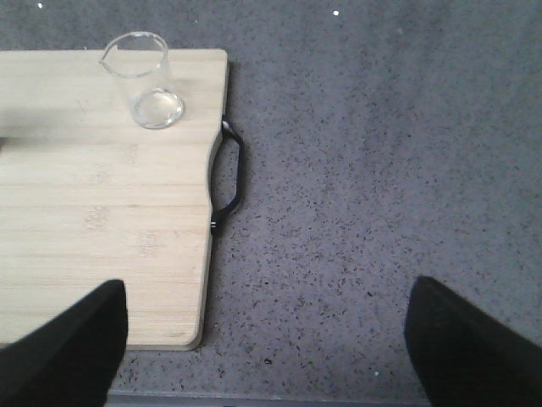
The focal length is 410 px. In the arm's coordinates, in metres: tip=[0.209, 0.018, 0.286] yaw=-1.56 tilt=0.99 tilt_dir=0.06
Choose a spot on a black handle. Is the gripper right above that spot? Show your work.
Black handle: pixel (218, 215)
Spot straight below the gripper: below the picture
Gap right in the picture ≈ -0.050 m
Gap up in the picture ≈ 0.126 m
Picture right, in the arm's axes = (cos(yaw), sin(yaw)) = (cos(-1.56), sin(-1.56)) = (0.011, -1.000)
Picture up, in the arm's axes = (-sin(yaw), cos(yaw)) = (1.000, 0.011)
Move = gap right × picture right + gap up × picture up = -0.050 × (0.011, -1.000) + 0.126 × (1.000, 0.011) = (0.125, 0.051) m
Target = tip + move = (0.209, 0.018) + (0.125, 0.051) = (0.334, 0.069) m
Distance to move = √(0.125² + 0.051²) = 0.135 m
Lined up (within 0.02 m)? 0.135 ≥ 0.02, so no
